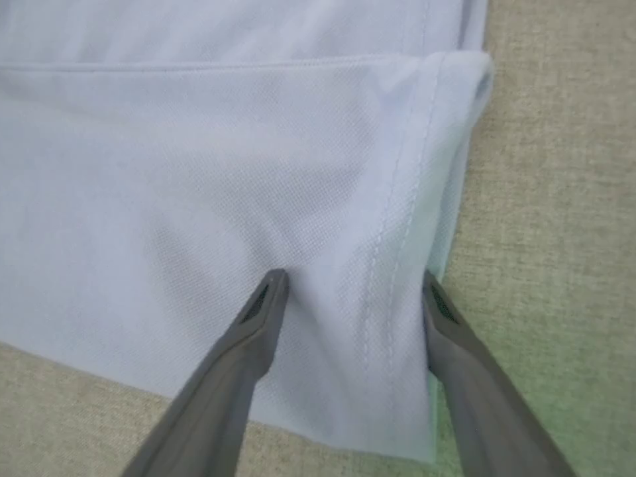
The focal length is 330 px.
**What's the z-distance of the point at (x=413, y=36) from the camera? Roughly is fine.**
10 centimetres

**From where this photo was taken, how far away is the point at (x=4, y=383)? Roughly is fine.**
13 centimetres

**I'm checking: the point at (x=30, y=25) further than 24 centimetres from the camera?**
no

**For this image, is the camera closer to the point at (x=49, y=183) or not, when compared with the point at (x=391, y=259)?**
no

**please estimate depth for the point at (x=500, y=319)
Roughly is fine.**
9 centimetres

